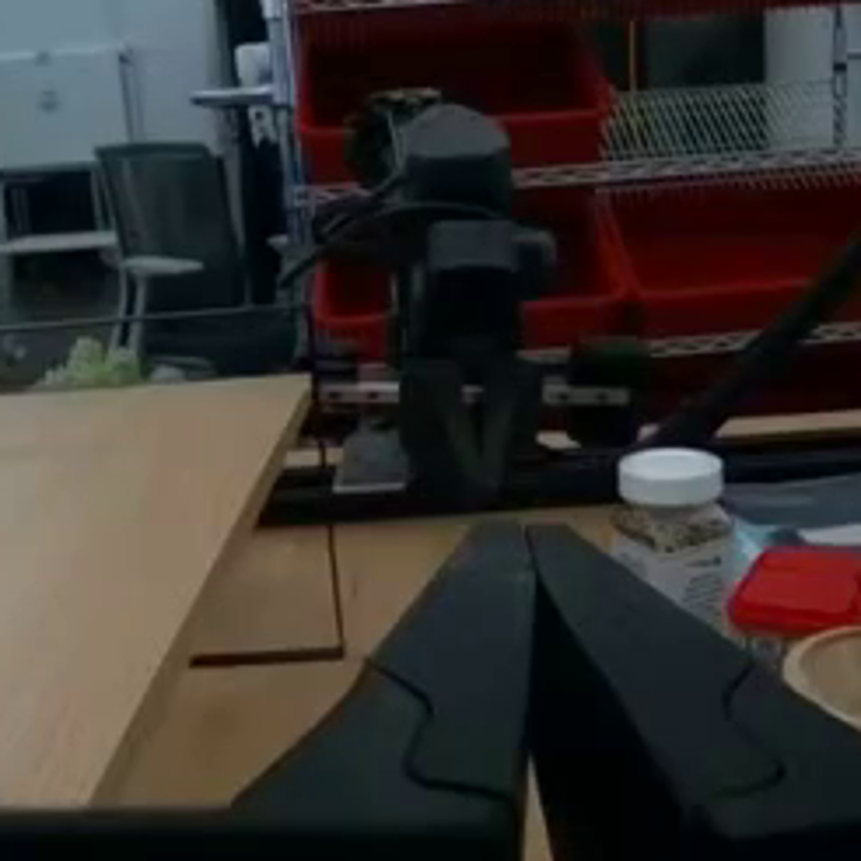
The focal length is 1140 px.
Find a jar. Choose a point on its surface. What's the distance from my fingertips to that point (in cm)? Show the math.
Where the fingertips would meet: at (540, 580), depth ≈ 11.0 cm
Jar: at (673, 526), depth ≈ 48.3 cm
Forward = object depth − fingertip depth = 48.3 − 11.0 = 37.3 cm
Right of the fingertips ≈ 9.1 cm
Down from the fingertips ≈ 4.2 cm
Total distance = √(forward² + right² + down²) = √(37.3² + 9.1² + 4.2²) = 38.6 cm
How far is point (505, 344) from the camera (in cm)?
59.0
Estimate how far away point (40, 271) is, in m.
4.933
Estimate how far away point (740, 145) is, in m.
2.177
